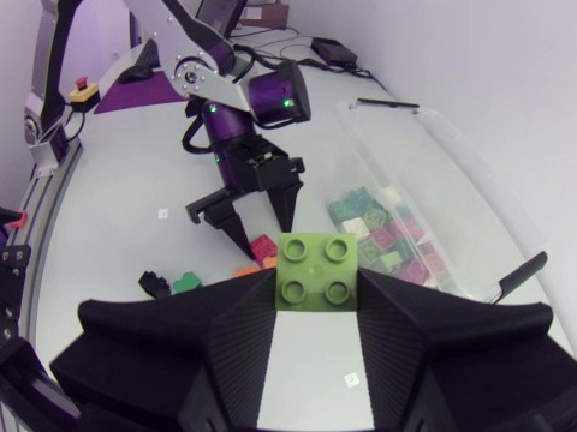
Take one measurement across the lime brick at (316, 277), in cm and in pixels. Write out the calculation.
Physical size ≈ 2.9 cm
Opposite edges: (316, 233), (316, 311)
Size in the image = 311 − 233 = 78 px
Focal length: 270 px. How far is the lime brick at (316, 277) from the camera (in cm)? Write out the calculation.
Distance = focal length × physical size ÷ size in the image = 270 × 2.9 ÷ 78 = 10.0 cm
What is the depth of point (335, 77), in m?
0.879
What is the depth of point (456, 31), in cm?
56.8
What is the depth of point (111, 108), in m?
0.526
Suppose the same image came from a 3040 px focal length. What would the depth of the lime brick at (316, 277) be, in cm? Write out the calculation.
Distance = focal length × physical size ÷ size in the image = 3040 × 2.9 ÷ 78 = 113.0 cm
